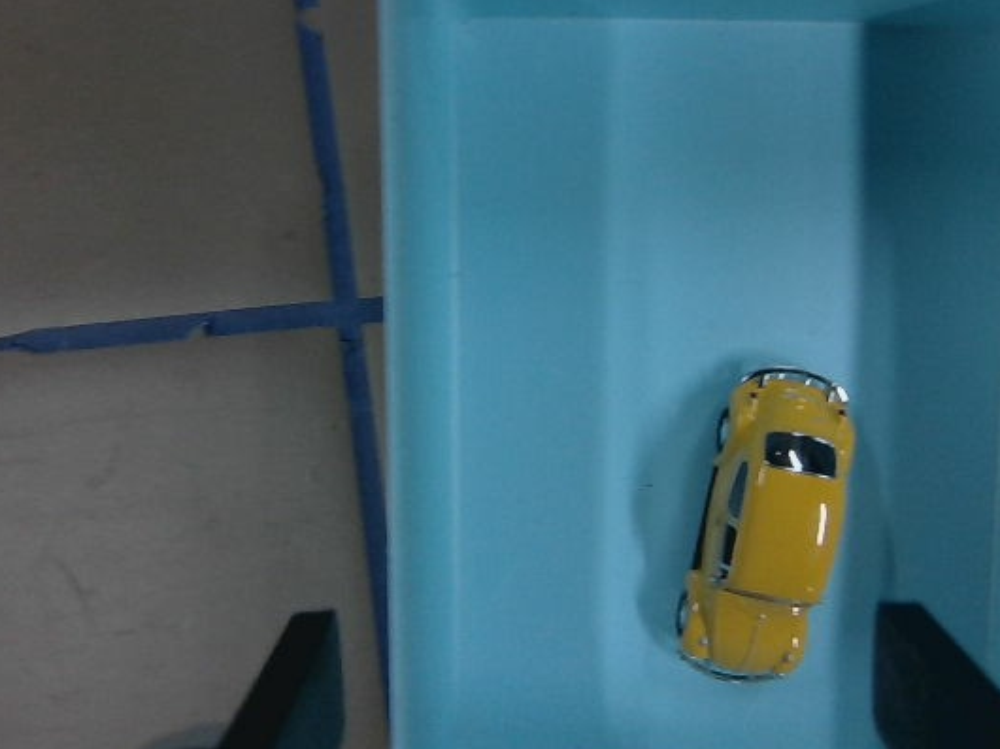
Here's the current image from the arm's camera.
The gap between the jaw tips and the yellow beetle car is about 17 cm.
